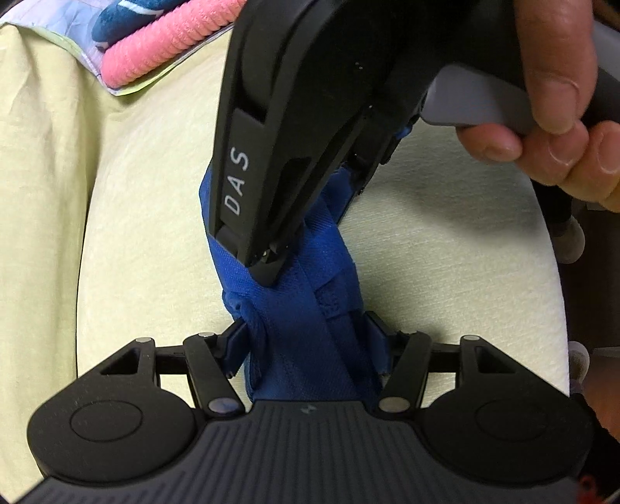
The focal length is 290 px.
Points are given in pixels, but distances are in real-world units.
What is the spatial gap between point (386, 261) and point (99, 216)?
42.0 cm

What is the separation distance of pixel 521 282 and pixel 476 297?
0.094 ft

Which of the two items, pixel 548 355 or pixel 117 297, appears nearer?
pixel 548 355

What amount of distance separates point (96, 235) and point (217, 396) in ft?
1.338

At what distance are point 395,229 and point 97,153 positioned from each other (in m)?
0.561

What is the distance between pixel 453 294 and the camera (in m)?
0.140

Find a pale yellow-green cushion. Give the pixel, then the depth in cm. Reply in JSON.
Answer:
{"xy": [446, 271], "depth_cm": 14.5}

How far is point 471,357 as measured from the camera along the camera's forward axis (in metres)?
0.076

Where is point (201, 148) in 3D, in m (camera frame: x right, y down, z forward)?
(-0.115, -0.108, 0.265)

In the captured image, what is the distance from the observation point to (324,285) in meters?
0.143

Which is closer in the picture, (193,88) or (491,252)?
(491,252)

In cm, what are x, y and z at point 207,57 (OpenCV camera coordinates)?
(-17.1, -31.6, 36.0)

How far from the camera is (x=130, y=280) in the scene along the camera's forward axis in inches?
10.30

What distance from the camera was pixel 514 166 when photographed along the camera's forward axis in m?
0.141

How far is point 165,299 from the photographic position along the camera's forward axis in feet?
0.752

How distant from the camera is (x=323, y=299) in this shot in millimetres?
142

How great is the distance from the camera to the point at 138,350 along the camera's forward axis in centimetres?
8.1

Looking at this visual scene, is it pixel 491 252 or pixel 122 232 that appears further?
pixel 122 232
